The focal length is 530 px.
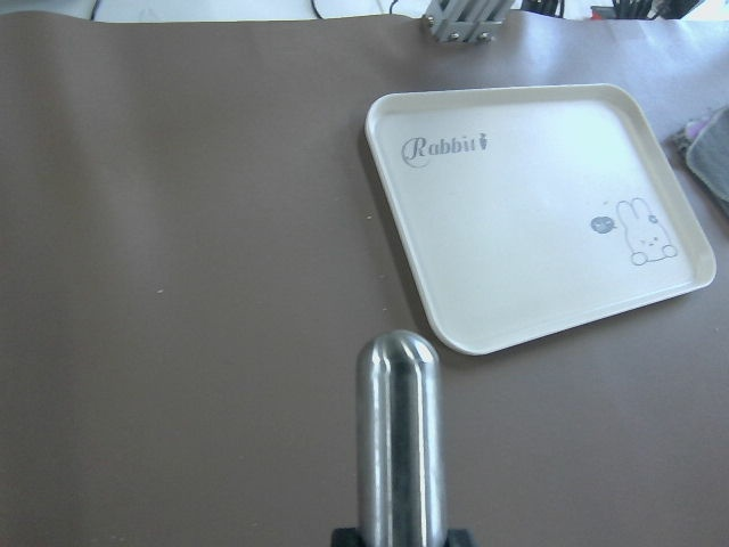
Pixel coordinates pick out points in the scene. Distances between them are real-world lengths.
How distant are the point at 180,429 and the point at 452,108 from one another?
338 millimetres

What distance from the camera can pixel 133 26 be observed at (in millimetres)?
393

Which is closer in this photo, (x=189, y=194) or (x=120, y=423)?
(x=120, y=423)

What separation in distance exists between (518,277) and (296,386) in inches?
7.85

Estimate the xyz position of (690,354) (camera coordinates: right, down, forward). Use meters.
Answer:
(0.280, 0.067, 0.454)

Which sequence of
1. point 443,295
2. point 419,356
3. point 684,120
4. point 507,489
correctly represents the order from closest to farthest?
point 419,356 < point 507,489 < point 443,295 < point 684,120

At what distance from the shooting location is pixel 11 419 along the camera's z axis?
28.1cm

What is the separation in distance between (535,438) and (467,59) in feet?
1.113

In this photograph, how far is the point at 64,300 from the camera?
310mm

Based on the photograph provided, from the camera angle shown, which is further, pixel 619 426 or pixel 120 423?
pixel 619 426

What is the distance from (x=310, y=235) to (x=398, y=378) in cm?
25.0

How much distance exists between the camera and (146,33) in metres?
0.395

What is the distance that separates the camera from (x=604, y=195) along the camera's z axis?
0.489m

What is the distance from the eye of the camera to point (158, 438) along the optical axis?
0.985ft

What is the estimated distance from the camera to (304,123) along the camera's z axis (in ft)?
1.350

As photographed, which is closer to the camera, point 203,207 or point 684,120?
point 203,207

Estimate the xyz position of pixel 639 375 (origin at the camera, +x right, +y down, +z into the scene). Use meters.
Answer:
(0.222, 0.080, 0.428)

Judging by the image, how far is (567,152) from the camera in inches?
19.43

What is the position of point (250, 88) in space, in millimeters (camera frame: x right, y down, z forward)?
(-88, -145, 407)

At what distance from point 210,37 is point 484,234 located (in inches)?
10.46

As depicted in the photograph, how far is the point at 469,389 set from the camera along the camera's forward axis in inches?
14.74

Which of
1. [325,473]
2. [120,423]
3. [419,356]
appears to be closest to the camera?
[419,356]

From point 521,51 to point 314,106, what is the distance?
0.777 ft
